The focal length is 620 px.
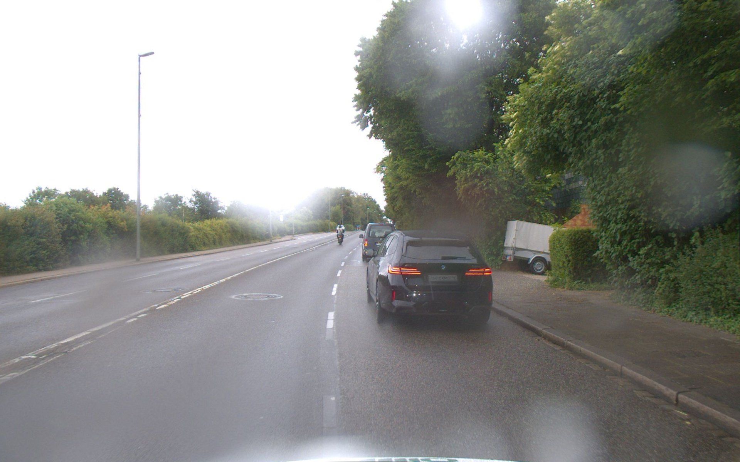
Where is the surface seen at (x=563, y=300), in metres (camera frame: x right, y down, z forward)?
(3.66, 1.36, 12.17)

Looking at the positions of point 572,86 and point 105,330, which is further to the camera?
point 572,86

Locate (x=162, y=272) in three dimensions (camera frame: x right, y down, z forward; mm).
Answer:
(-7947, 1612, 23193)

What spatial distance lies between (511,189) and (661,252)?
41.9 feet

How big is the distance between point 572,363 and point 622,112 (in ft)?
16.1

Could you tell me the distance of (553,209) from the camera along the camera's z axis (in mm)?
25439

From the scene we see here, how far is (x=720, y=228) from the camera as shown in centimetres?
977

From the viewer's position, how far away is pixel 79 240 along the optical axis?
2760 centimetres

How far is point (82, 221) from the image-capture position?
27.6m

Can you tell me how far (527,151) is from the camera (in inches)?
522

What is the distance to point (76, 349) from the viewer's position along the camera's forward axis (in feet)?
25.6

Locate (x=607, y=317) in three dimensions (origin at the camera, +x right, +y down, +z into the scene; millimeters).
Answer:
(3684, 1371, 9901)

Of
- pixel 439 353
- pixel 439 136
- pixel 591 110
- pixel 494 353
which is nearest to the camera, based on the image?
pixel 494 353

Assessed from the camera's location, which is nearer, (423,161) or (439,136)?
(439,136)

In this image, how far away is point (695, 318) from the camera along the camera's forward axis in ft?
30.0

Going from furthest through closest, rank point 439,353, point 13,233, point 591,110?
point 13,233, point 591,110, point 439,353

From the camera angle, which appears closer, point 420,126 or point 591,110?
point 591,110

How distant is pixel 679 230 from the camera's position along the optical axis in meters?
9.96

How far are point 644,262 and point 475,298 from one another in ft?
11.8

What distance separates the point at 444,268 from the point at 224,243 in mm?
46499

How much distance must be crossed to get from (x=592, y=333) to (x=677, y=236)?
335 cm

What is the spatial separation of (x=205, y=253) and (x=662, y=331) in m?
35.8

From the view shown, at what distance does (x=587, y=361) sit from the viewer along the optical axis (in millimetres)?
7271
